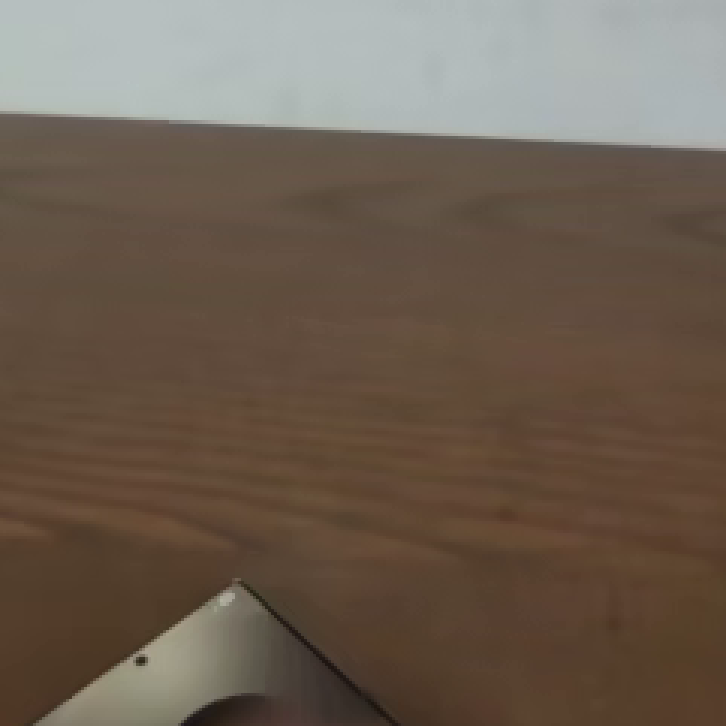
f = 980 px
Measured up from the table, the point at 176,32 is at 6.1 cm.
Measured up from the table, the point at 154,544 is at 0.0 cm.
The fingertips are 16.8 cm off the table.
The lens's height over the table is 24.7 cm.
